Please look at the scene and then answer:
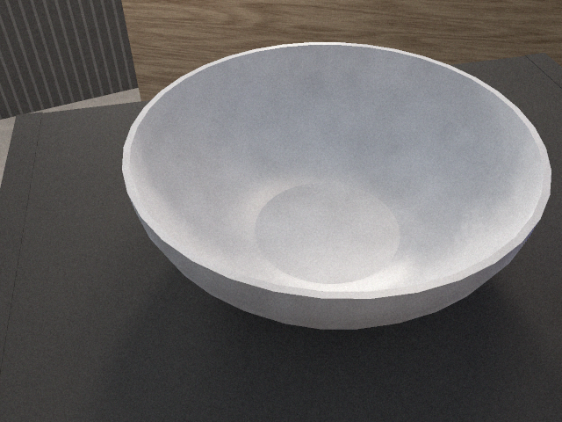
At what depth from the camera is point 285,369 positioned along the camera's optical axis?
23.5 cm

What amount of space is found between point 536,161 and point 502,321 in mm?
70

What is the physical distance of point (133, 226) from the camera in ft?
0.976

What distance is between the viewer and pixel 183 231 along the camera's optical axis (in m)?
0.264

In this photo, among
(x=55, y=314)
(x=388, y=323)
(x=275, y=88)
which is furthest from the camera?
(x=275, y=88)

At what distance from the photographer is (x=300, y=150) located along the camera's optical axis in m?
0.326

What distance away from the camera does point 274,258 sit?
0.275 m

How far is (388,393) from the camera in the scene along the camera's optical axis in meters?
0.227

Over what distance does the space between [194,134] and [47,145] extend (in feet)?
0.354

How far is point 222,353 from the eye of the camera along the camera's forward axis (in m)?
0.241

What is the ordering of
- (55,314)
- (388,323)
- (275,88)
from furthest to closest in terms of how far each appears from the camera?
(275,88)
(55,314)
(388,323)

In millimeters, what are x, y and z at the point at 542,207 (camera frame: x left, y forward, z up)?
(-98, 218, 1)

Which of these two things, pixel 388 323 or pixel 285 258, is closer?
pixel 388 323

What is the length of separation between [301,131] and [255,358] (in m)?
0.140

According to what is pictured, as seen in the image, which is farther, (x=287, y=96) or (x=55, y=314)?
(x=287, y=96)

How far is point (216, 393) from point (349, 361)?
0.055m

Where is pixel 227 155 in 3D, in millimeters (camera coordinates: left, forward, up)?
(28, 311, 30)

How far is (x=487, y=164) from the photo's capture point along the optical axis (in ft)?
0.919

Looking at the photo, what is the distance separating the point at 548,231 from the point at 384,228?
0.083 m

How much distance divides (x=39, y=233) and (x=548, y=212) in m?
0.262

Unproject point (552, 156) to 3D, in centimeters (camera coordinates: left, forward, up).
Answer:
(-15.8, 33.8, 3.1)

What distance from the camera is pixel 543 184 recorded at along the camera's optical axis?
227 mm
